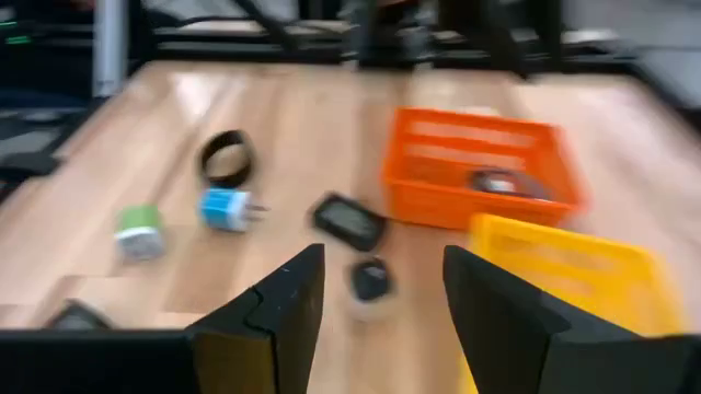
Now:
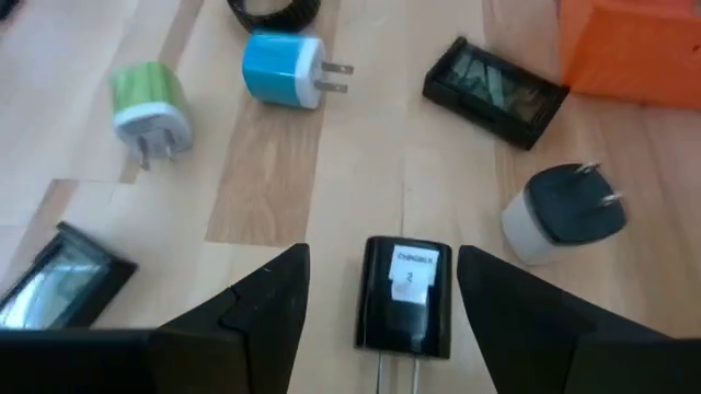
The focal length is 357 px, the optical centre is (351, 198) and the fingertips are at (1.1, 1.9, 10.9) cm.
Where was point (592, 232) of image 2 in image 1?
[377, 294]
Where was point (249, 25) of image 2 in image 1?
[207, 184]
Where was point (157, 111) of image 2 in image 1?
[145, 231]
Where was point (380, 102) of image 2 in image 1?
[285, 228]
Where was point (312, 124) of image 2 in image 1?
[242, 241]
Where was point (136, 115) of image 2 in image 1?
[132, 233]
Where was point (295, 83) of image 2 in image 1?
[232, 217]
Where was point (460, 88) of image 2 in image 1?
[329, 219]
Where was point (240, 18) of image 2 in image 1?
[202, 180]
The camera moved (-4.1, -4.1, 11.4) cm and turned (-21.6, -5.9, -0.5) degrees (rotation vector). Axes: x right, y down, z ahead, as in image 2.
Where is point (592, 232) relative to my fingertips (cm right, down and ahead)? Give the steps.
Match in image 1: (377, 294)
Lens distortion: small
Without the rotation = (377, 294) rotated by (21.6, 5.9, 0.5) degrees = (413, 158)
Parallax in x = 413 - 592 = -179 px
Pixels from centre = 413 - 351 = 62 px
Depth = (focal length * move right - pixels from centre * move ahead) / parallax = (357 * (-4.1) - 62 * 11.4) / (-179) = (-1463.7 - 706.8) / (-179) = -2170.5 / (-179) = 12.1 cm
Right of the camera = (x - centre x) * depth / focal length = (592 - 351) * 12.1 / 357 = 8.2 cm
Down from the camera = (y - centre y) * depth / focal length = (232 - 198) * 12.1 / 357 = 1.2 cm
Offset = (right, down, depth) - fingertips = (8.2, 1.2, 12.1) - (1.1, 1.9, 10.9) = (7.1, -0.7, 1.2) cm
Is that point where the fingertips would close? no
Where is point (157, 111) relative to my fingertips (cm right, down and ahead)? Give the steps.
Match in image 1: (145, 231)
Lens distortion: small
Without the rotation = (145, 231) rotated by (21.6, 5.9, 0.5) degrees = (185, 94)
Parallax in x = 185 - 157 = 28 px
Pixels from centre = 185 - 351 = -166 px
Depth = (focal length * move right - pixels from centre * move ahead) / parallax = (357 * (-4.1) - (-166) * 11.4) / 28 = (-1463.7 - (-1892.4)) / 28 = 428.7 / 28 = 15.3 cm
Right of the camera = (x - centre x) * depth / focal length = (157 - 351) * 15.3 / 357 = -8.3 cm
Down from the camera = (y - centre y) * depth / focal length = (111 - 198) * 15.3 / 357 = -3.7 cm
Offset = (right, down, depth) - fingertips = (-8.3, -3.7, 15.3) - (1.1, 1.9, 10.9) = (-9.4, -5.6, 4.4) cm
Is that point where the fingertips would close? no
